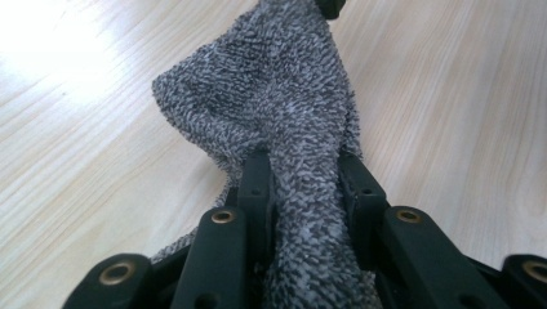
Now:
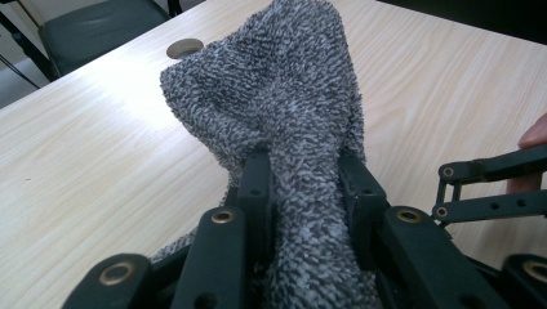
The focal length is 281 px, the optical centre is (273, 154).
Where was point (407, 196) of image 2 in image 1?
hidden
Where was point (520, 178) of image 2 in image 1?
moved
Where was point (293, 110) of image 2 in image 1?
moved
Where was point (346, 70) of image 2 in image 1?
moved
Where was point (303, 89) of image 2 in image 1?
moved
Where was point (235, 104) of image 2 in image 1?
moved
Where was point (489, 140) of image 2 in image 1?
[420, 44]
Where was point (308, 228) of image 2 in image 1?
moved
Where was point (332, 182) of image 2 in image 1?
on the gripper
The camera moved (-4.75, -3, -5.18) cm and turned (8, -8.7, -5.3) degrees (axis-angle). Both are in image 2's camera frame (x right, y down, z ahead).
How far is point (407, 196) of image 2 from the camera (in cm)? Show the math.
Match in image 1: hidden, so can't triangulate
Estimated depth ≈ 22.3 cm
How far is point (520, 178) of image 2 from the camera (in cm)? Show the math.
Match in image 1: it moved, so can't triangulate
Estimated depth ≈ 13.9 cm
